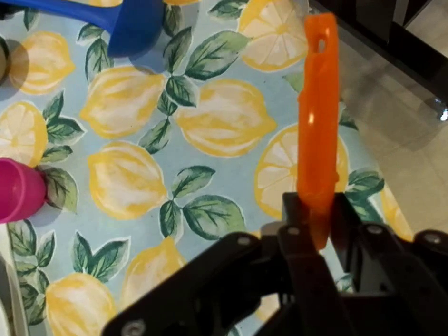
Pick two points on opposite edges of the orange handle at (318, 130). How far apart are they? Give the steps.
Physical size ≈ 1.6 cm
Edges: (298, 130), (337, 131)
Size in the image = √((337 − 298)² + (131 − 130)²) = 39 px
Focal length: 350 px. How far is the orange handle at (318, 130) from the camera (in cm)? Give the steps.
Distance from the camera = focal length × physical size / size in the image = 350 × 1.6 / 39 = 14.4 cm
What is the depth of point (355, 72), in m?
1.031
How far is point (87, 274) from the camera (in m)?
0.319
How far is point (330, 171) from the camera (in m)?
0.152
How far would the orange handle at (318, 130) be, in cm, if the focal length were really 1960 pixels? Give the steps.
Distance from the camera = focal length × physical size / size in the image = 1960 × 1.6 / 39 = 80.4 cm
